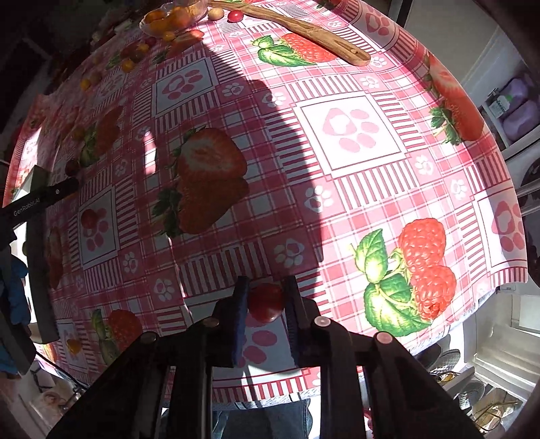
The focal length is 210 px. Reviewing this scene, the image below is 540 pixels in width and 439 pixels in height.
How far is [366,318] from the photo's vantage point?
4.64 inches

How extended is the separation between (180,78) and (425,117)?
252 millimetres

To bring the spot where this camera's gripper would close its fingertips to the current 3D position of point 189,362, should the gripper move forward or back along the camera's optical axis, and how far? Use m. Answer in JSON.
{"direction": "back", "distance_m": 0.076}

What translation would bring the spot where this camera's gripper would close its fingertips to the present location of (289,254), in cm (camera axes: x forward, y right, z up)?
(0.2, 1.5, 2.1)

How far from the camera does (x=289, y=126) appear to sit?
14.4 cm

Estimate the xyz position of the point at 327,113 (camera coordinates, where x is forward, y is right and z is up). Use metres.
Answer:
(0.141, 0.050, 0.093)

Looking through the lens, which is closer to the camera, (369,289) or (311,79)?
(369,289)

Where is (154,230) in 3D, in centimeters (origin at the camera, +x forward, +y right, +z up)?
(14.7, -8.6, 0.0)

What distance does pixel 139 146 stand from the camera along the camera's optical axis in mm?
162

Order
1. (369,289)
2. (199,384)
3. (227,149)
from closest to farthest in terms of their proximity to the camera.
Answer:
(199,384), (369,289), (227,149)

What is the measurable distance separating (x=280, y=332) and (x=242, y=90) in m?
0.20

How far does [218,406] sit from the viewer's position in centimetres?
11.5

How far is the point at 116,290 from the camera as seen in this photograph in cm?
14.6

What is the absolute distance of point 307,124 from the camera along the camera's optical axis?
0.14m

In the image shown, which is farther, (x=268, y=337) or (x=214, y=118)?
(x=214, y=118)

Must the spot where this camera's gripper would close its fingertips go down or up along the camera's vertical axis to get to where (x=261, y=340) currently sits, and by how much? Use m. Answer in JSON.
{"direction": "down", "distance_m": 0.036}

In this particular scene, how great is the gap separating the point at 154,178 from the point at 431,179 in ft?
0.74

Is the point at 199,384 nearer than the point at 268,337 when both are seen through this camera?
Yes

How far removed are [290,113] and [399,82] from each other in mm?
126

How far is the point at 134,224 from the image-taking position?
0.15m

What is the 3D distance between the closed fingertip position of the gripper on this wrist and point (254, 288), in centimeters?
1.3

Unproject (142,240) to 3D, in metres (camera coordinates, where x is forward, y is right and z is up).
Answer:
(0.147, -0.099, -0.008)

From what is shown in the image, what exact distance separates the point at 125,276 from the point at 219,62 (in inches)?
9.10

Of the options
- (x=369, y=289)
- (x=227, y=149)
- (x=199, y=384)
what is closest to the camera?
(x=199, y=384)

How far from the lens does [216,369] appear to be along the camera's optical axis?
12.4 centimetres

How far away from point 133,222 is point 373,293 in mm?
192

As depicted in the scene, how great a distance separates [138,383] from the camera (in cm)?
4.3
